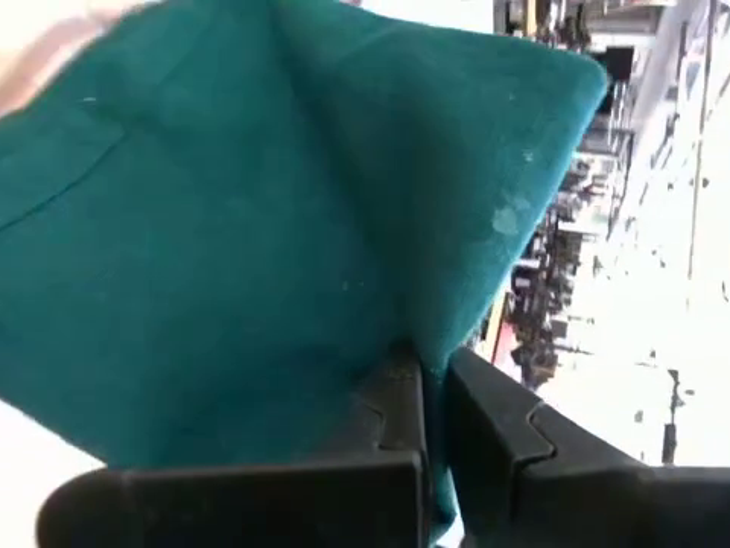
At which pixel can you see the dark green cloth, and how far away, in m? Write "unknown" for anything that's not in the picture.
(x=411, y=343), 0.102m

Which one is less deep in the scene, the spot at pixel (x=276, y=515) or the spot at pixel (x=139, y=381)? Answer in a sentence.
The spot at pixel (x=276, y=515) is closest.

